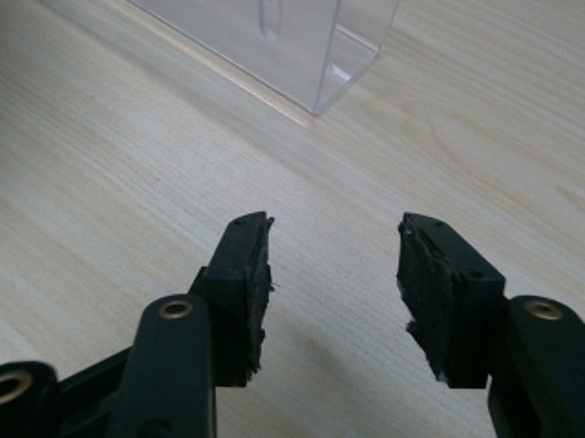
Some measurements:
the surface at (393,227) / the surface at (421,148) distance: 4.8 cm
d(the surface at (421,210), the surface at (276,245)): 6.6 cm
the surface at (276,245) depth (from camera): 15.6 cm
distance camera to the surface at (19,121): 16.9 cm
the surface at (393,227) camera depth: 16.6 cm
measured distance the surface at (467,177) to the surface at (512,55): 10.7 cm
